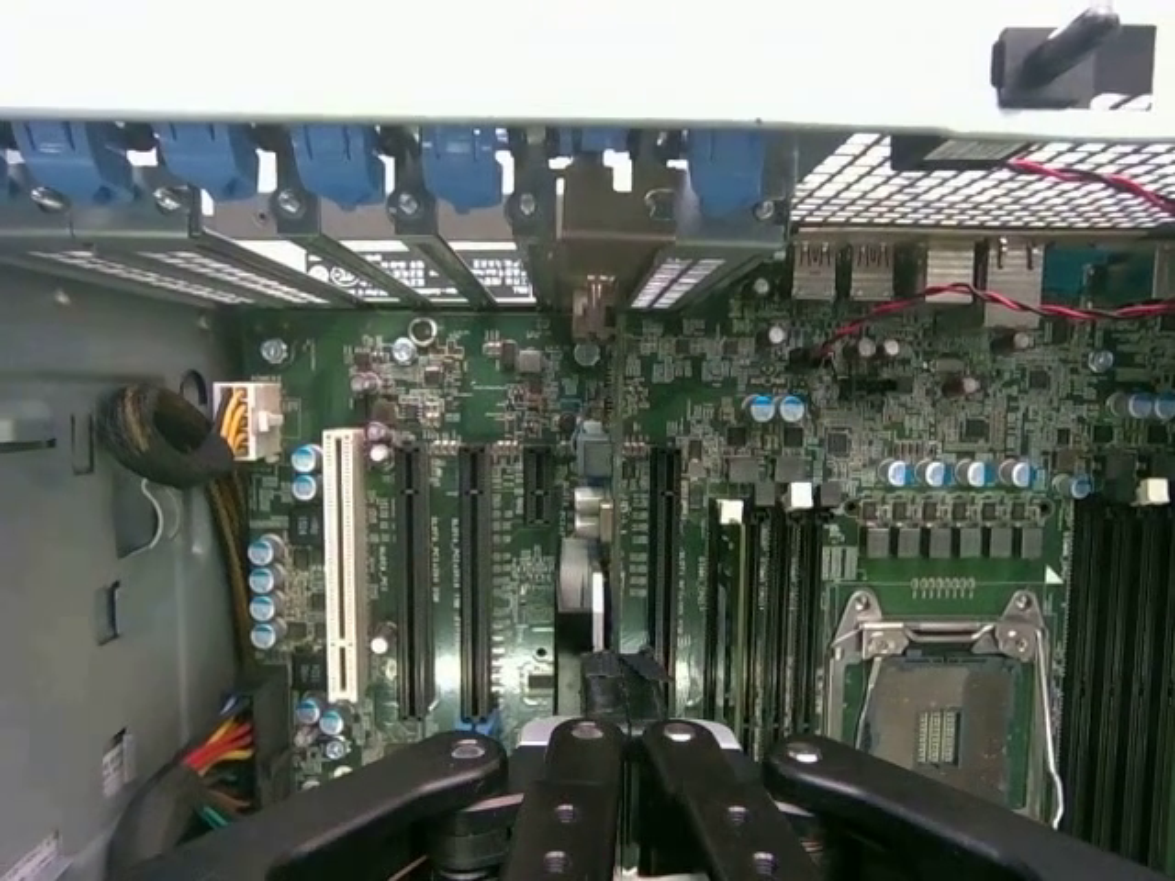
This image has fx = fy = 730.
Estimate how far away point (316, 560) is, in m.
0.24
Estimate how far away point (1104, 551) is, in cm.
24.1
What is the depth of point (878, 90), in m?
0.08
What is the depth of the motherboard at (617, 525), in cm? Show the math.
Physical span ≈ 27.4 cm
Endpoints: (252, 508), (1074, 548)
Span in the image = √((1074 − 252)² + (548 − 508)²) = 823 px
Distance from the camera = focal length × physical span / span in the image = 730 × 27.4 / 823 = 24.3 cm
